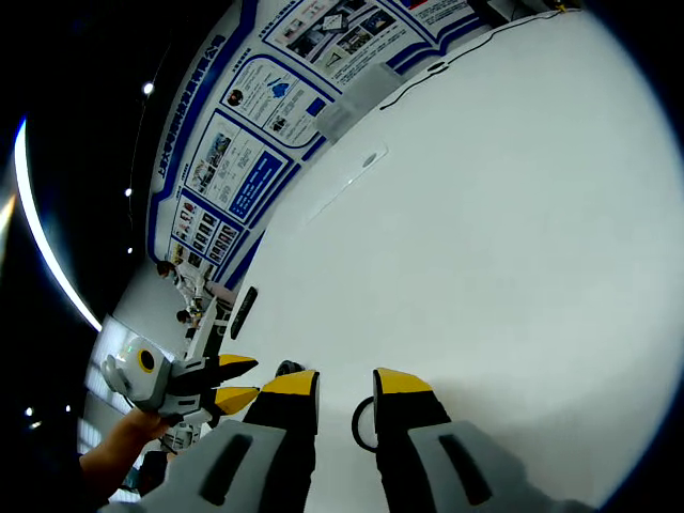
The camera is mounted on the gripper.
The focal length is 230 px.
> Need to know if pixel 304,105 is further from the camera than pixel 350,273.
yes
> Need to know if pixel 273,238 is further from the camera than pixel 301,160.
no
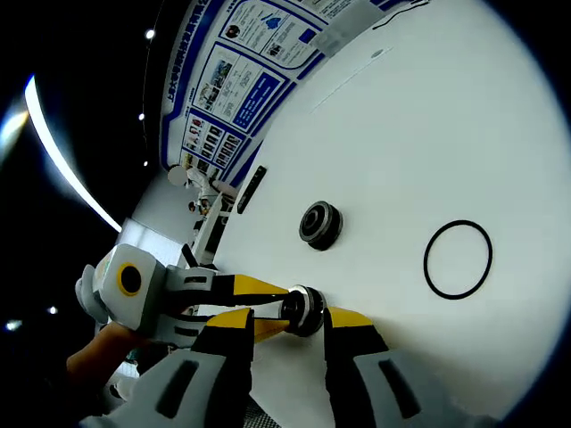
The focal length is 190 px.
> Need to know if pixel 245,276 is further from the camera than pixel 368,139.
no
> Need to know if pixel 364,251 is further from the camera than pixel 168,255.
no
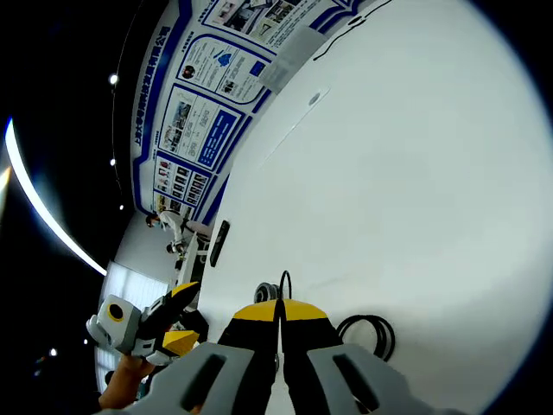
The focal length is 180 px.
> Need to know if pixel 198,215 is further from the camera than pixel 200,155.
yes
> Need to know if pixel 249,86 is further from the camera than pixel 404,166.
yes
